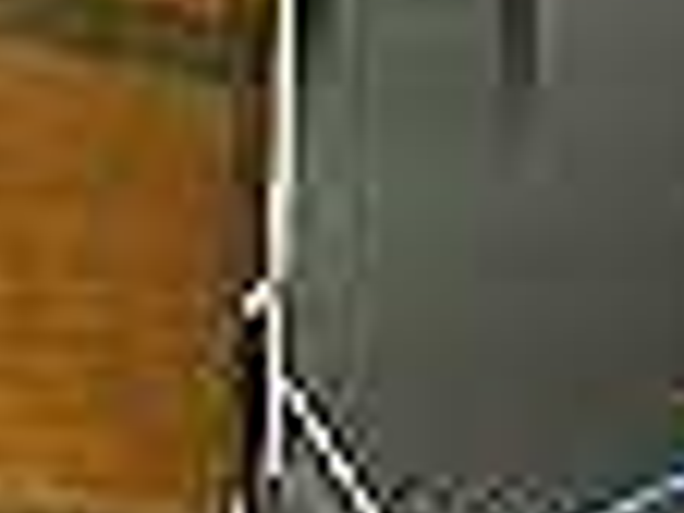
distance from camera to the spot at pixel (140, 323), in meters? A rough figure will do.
0.72 m
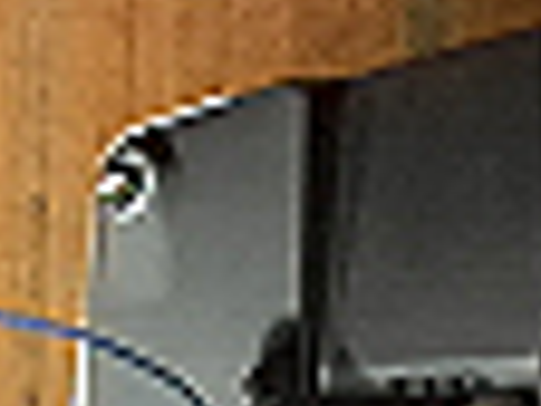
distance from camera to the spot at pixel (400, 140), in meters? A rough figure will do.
0.62 m
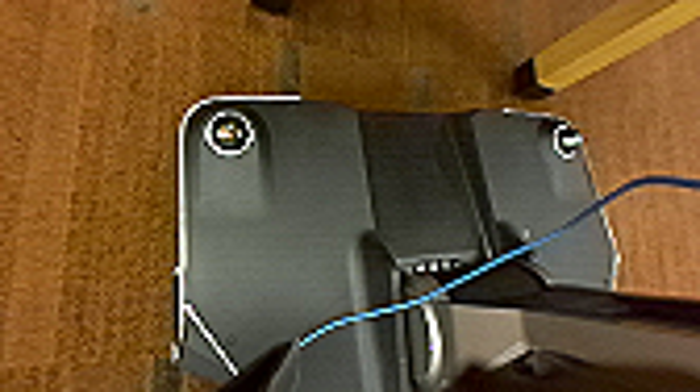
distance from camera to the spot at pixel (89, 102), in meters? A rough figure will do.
0.67 m
